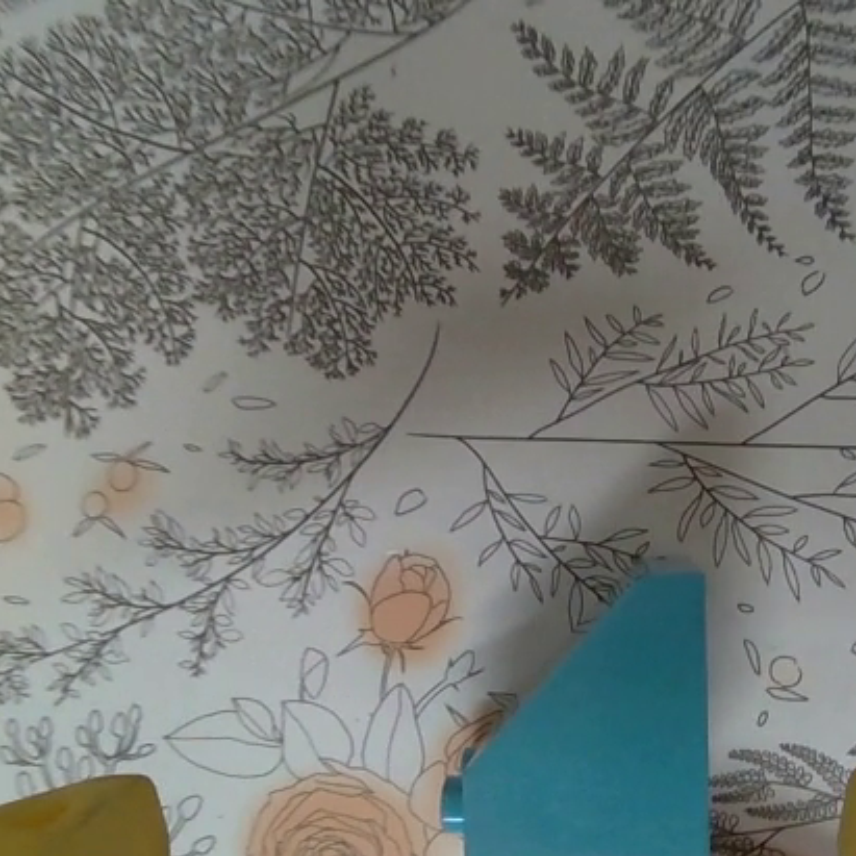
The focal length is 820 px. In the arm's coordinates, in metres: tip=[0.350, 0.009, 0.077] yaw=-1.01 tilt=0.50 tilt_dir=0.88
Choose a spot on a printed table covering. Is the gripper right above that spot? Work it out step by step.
Printed table covering: pixel (448, 209)
Going straight down, the gripper lands at: (538, 731)
Gap right in the image ≈ -0.019 m
Gap up in the image ≈ 0.096 m
Image right, in the arm's axes = (cos(yaw), sin(yaw)) = (cos(-1.01), sin(-1.01)) = (0.532, -0.847)
Image up, in the arm's axes = (-sin(yaw), cos(yaw)) = (0.847, 0.532)
Move = gap right * image right + gap up * image up = -0.019 * (0.532, -0.847) + 0.096 * (0.847, 0.532) = (0.071, 0.067) m
New position = tip + move = (0.350, 0.009) + (0.071, 0.067) = (0.421, 0.076) m
Distance to move = sqrt(0.071^2 + 0.067^2) = 0.098 m
Lined up (within 0.02 m)? 0.098 >= 0.02, so no
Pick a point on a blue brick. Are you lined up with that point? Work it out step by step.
Blue brick: pixel (602, 752)
Going straight down, the gripper lands at: (538, 731)
Gap right in the image ≈ 0.010 m
Gap up in the image ≈ -0.003 m
Image right, in the arm's axes = (cos(yaw), sin(yaw)) = (cos(-1.01), sin(-1.01)) = (0.532, -0.847)
Image up, in the arm's axes = (-sin(yaw), cos(yaw)) = (0.847, 0.532)
Move = gap right * image right + gap up * image up = 0.010 * (0.532, -0.847) + (-0.003) * (0.847, 0.532) = (0.003, -0.010) m
New position = tip + move = (0.350, 0.009) + (0.003, -0.010) = (0.353, -0.001) m
Distance to move = sqrt(0.003^2 + (-0.010)^2) = 0.010 m
Lined up (within 0.02 m)? 0.010 < 0.02, so yes
